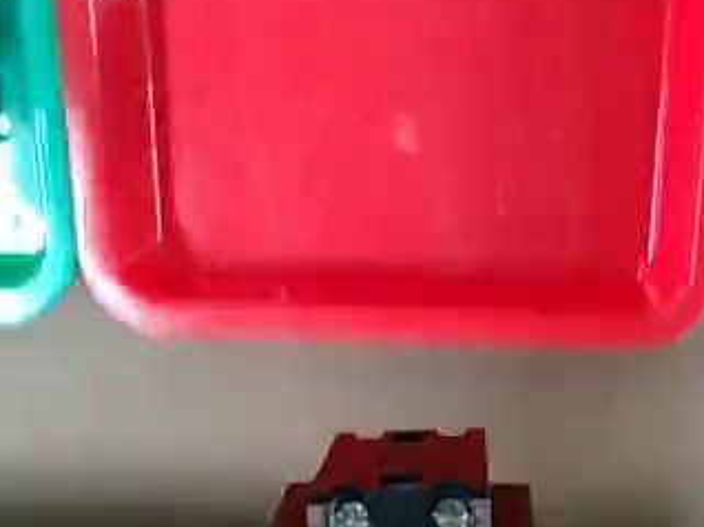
Depth estimate for the red tray at [417, 16], please. Use cm. Roughly is fine.
roughly 35 cm
Estimate depth: the spot at [286, 156]. Use cm. Roughly is fine.
roughly 37 cm
How much extra distance from the camera does the spot at [38, 486] have compared with the spot at [178, 65] (cm)? Roughly is fine.
roughly 7 cm
I want to know how far the red tray at [417, 16] is from the spot at [21, 32]. Use cm. Roughly is fine.
roughly 17 cm
Pick the nearer of the spot at [34, 430] and the spot at [671, 5].
the spot at [671, 5]
Depth to the spot at [21, 32], please. Use cm. Roughly is fine.
roughly 38 cm
